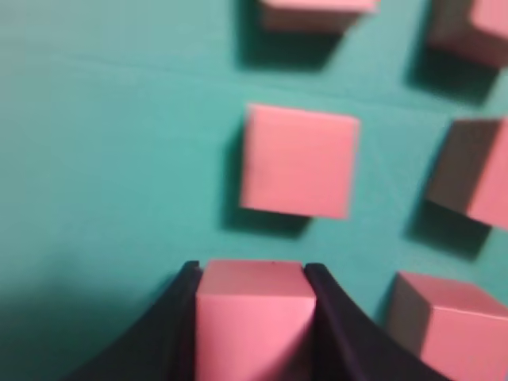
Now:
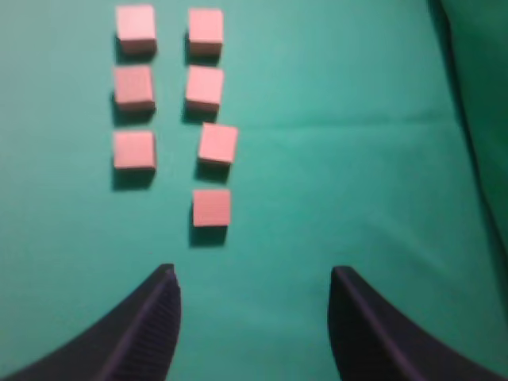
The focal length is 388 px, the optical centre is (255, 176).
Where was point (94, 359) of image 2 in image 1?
on the gripper
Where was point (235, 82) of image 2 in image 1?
out of view
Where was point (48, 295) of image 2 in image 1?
out of view
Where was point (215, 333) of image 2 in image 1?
out of view
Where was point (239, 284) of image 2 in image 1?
out of view
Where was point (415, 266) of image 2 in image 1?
out of view
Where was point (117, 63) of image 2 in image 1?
out of view
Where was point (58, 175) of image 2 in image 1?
[154, 196]
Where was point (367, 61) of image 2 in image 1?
out of view
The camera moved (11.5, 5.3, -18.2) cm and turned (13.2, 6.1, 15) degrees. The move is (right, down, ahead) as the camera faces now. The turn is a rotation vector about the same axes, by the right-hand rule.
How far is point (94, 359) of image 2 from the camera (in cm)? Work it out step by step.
Match in image 1: it moves with the camera, so can't triangulate
Depth by eye ≈ 6.9 cm
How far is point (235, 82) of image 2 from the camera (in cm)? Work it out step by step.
Match in image 1: out of view, so can't triangulate
Depth by eye ≈ 35.2 cm
